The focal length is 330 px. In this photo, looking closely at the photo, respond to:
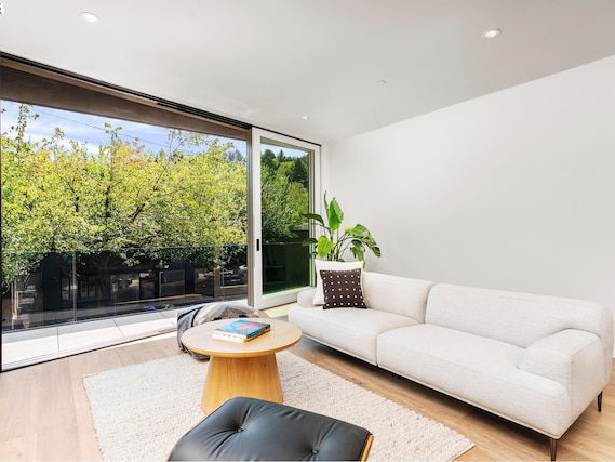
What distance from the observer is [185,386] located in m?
2.38

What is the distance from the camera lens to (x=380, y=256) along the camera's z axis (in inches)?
193

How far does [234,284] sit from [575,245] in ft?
13.9

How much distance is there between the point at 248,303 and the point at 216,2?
143 inches

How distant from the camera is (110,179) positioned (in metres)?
5.01

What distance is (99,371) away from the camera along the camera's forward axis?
2657 millimetres

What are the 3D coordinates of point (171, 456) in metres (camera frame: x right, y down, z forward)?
(-0.49, 0.81, 1.19)

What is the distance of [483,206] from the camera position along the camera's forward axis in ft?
12.4

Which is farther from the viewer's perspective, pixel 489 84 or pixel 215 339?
pixel 489 84

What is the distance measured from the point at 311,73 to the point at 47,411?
3.29 m

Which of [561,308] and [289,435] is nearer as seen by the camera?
[289,435]

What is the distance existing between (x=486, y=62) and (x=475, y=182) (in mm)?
1347

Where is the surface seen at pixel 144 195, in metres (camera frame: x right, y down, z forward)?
(-2.66, -0.58, 5.33)

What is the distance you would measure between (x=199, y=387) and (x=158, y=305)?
8.78ft

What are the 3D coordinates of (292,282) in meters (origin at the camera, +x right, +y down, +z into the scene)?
(-0.24, 0.83, 5.27)

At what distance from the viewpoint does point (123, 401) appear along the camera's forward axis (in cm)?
217

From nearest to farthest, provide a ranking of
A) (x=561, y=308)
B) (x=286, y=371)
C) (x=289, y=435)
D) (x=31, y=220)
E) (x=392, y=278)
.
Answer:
(x=289, y=435), (x=561, y=308), (x=286, y=371), (x=392, y=278), (x=31, y=220)

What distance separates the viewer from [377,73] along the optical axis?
10.3 ft

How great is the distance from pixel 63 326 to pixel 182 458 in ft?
12.1

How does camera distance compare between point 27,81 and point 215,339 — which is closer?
point 215,339

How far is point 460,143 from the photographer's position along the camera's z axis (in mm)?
3980

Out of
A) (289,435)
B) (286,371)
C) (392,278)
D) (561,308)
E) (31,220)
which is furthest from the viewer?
(31,220)

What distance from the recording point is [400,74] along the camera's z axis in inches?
124
